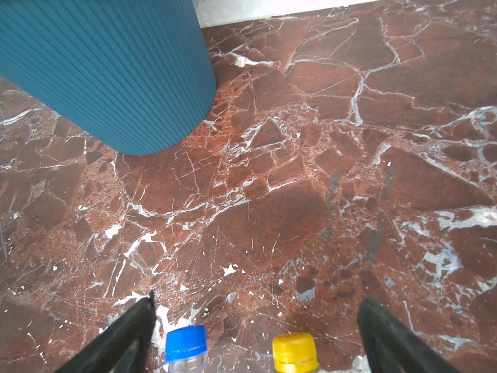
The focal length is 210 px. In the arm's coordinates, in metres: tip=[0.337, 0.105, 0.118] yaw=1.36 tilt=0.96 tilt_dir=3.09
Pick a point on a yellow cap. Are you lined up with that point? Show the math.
Yellow cap: at (294, 350)
Where the gripper would land, going straight down: (277, 305)
Error right in the picture ≈ 0.015 m
Error up in the picture ≈ -0.024 m
Picture right, in the arm's axes = (cos(yaw), sin(yaw)) = (cos(1.36), sin(1.36)) = (0.209, 0.978)
Picture up, in the arm's axes = (-sin(yaw), cos(yaw)) = (-0.978, 0.209)
Move = error right · picture right + error up · picture up = 0.015 · (0.209, 0.978) + (-0.024) · (-0.978, 0.209) = (0.027, 0.010) m
New position = tip + move = (0.337, 0.105) + (0.027, 0.010) = (0.364, 0.115) m
Length of the move = √(0.027² + 0.010²) = 0.029 m
Lined up (within 0.02 m)? 0.029 ≥ 0.02, so no
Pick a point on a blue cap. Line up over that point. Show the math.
Blue cap: at (186, 347)
Where the gripper would land, going straight down: (277, 305)
Error right in the picture ≈ -0.063 m
Error up in the picture ≈ -0.025 m
Picture right, in the arm's axes = (cos(yaw), sin(yaw)) = (cos(1.36), sin(1.36)) = (0.209, 0.978)
Picture up, in the arm's axes = (-sin(yaw), cos(yaw)) = (-0.978, 0.209)
Move = error right · picture right + error up · picture up = -0.063 · (0.209, 0.978) + (-0.025) · (-0.978, 0.209) = (0.011, -0.067) m
New position = tip + move = (0.337, 0.105) + (0.011, -0.067) = (0.348, 0.038) m
Length of the move = √(0.011² + (-0.067)²) = 0.068 m
Already lined up (within 0.02 m)? 0.068 ≥ 0.02, so no
